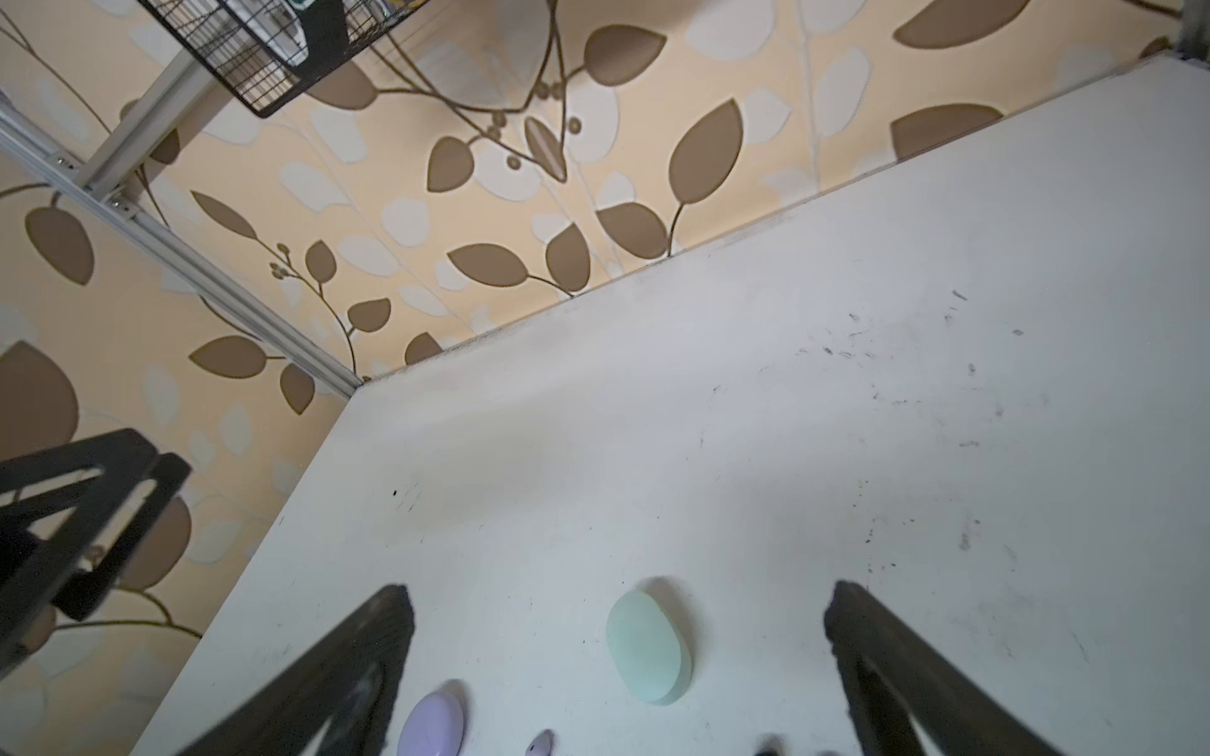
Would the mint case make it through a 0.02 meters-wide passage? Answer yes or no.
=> No.
